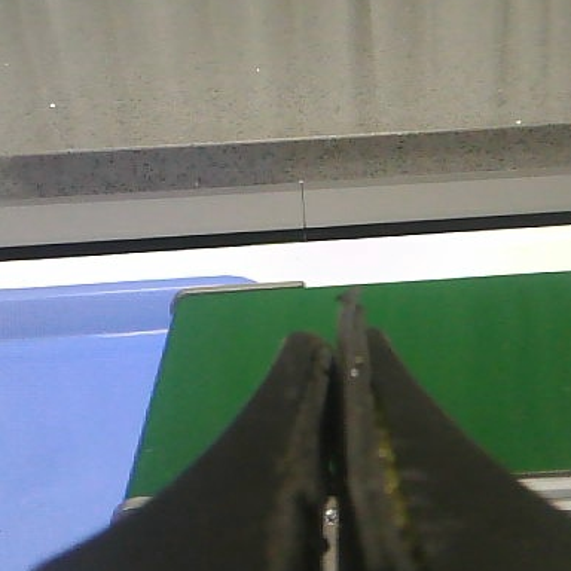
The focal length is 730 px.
How far ahead of the fingertips is the blue tray near 2,399, measured along the gripper's pointing direction? Reply in plain English.
The approach depth from the fingertips to the blue tray near 2,399 is about 291 mm.

Measure the sideways offset of the blue tray near 2,399 from the jaws. Reply in plain English.
For the fingers to line up with the blue tray near 2,399, the hand should shift 199 mm to the left.

